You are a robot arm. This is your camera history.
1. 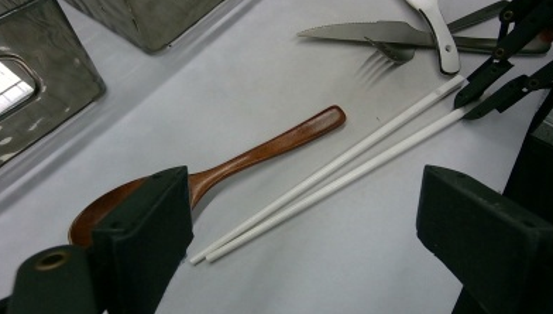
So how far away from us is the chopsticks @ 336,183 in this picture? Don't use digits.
twenty centimetres
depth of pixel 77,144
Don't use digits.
twenty centimetres
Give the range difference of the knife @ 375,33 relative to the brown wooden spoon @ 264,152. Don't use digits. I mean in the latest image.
six centimetres
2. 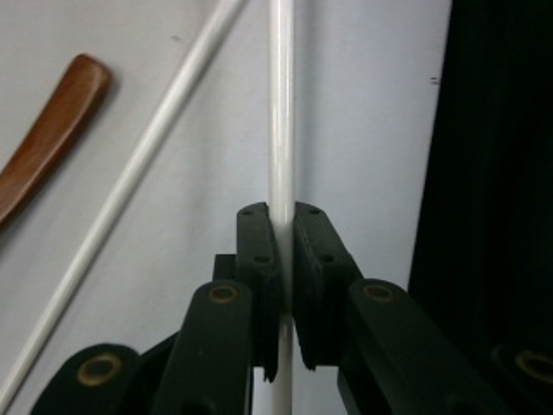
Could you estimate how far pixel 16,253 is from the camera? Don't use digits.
twelve centimetres
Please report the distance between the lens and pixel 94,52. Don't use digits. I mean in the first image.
twenty-three centimetres
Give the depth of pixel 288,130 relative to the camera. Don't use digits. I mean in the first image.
twenty-one centimetres
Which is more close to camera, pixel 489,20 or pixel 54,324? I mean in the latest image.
pixel 54,324
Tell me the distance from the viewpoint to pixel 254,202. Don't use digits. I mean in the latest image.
thirteen centimetres
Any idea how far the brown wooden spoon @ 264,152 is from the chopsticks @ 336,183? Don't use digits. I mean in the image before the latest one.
five centimetres
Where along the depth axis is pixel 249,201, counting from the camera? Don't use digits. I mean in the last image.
thirteen centimetres
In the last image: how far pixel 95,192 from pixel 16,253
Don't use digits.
three centimetres
